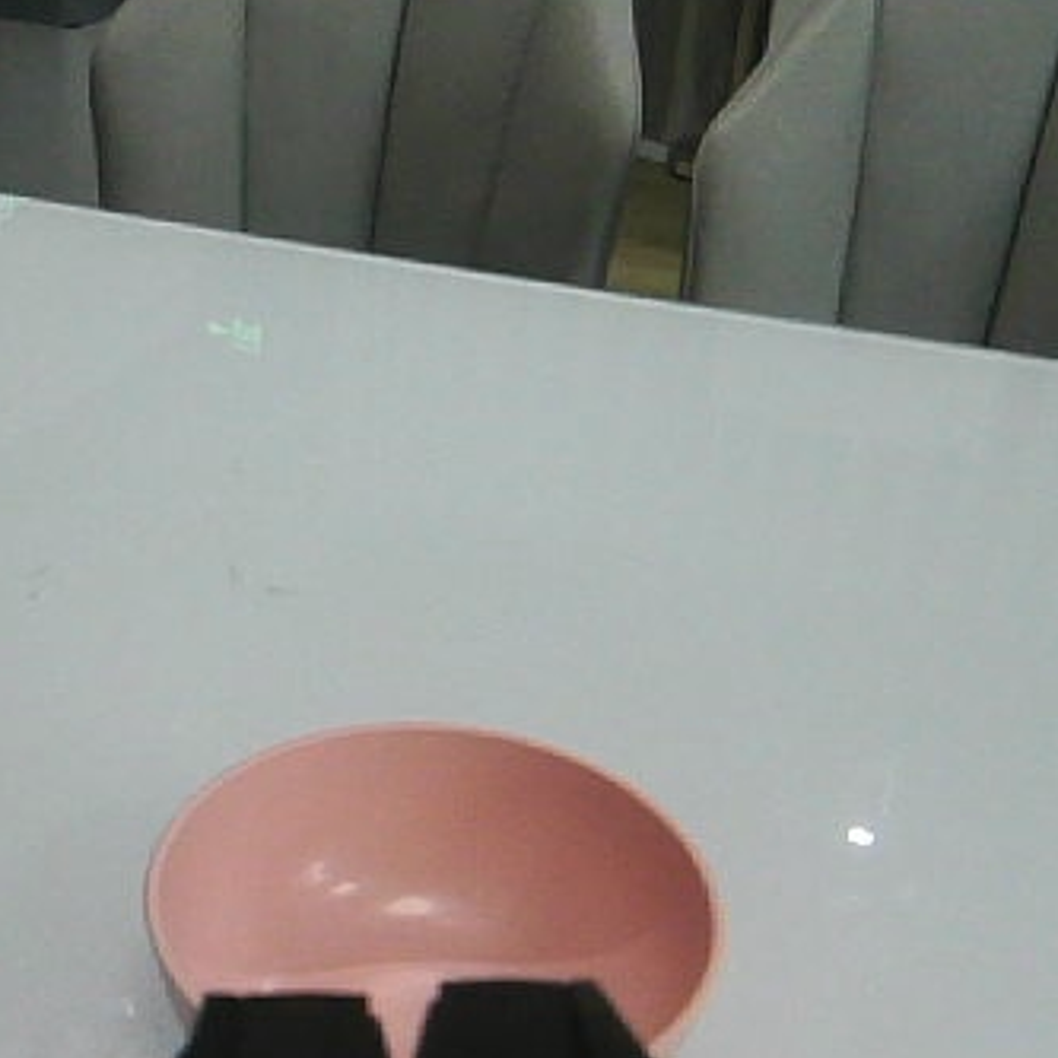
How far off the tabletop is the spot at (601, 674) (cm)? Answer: 0.0
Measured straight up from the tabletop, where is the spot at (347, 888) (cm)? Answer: 2.9
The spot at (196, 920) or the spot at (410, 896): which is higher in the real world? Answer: spot at (196, 920)
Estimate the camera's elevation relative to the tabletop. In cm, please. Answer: 30.1
